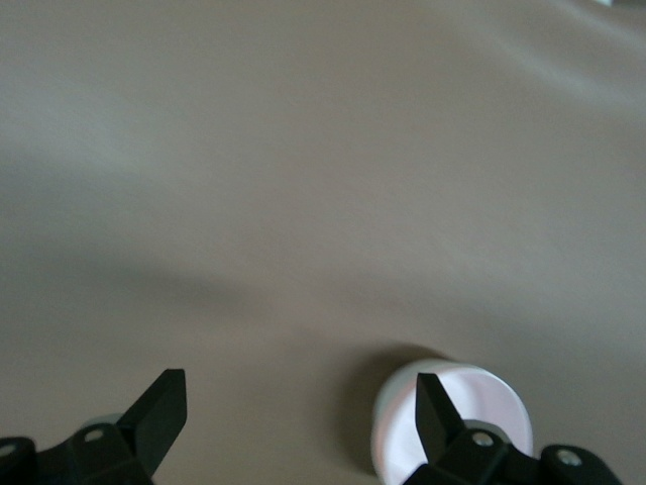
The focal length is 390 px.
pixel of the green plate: No green plate visible
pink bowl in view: True
